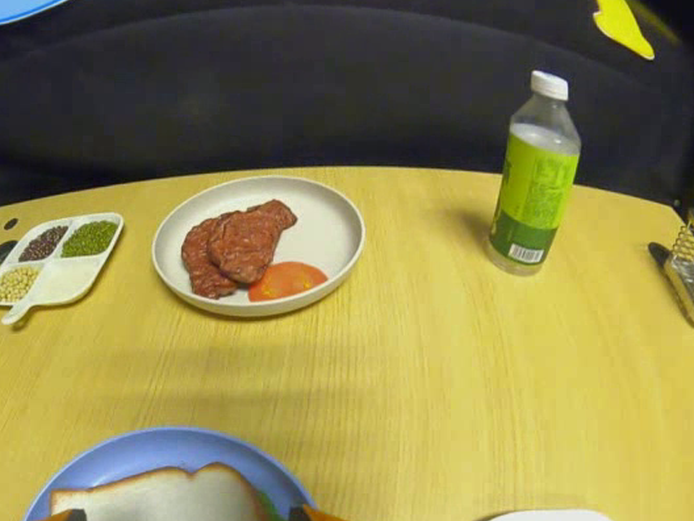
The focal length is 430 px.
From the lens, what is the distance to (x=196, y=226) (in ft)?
1.367

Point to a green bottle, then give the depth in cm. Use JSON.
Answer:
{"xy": [531, 178], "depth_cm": 32.3}

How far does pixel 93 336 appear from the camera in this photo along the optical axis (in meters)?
0.328

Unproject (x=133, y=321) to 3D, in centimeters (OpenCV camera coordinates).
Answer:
(-18.7, 5.9, 34.3)

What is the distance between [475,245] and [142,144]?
1.491 feet

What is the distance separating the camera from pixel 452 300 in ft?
1.216

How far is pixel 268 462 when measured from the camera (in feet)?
0.727

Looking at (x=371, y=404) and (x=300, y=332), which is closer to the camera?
(x=371, y=404)

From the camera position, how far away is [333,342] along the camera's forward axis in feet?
1.085

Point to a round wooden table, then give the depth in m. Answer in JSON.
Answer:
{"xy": [454, 388], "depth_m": 0.302}

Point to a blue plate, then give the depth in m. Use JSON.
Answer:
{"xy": [125, 461], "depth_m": 0.217}

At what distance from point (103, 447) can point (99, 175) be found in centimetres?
52.0

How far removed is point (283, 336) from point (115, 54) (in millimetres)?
455

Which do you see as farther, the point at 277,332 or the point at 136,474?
the point at 277,332

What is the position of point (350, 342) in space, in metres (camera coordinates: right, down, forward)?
(0.004, 0.072, 0.331)

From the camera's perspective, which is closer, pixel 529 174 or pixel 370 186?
pixel 529 174

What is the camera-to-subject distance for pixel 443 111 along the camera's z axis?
1.784 ft

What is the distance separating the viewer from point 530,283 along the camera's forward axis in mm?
393

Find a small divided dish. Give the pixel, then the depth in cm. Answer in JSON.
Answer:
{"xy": [53, 257], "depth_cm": 39.7}

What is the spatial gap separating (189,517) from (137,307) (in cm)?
23.6

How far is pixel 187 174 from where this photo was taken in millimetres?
591
